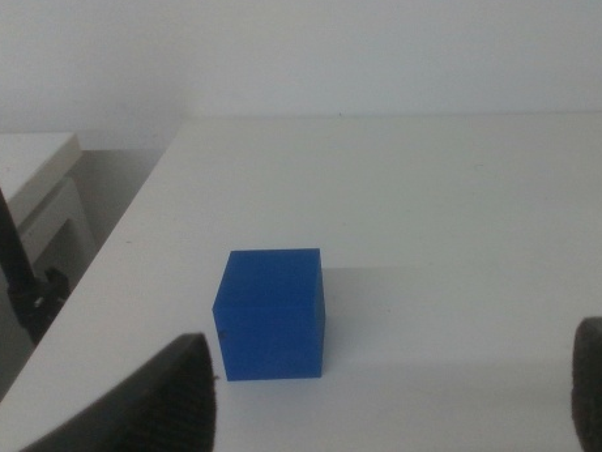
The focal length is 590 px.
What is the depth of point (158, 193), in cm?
50.4
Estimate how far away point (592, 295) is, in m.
0.374
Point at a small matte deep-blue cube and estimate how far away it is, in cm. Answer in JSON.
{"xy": [269, 315], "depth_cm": 30.0}
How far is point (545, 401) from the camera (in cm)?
30.3
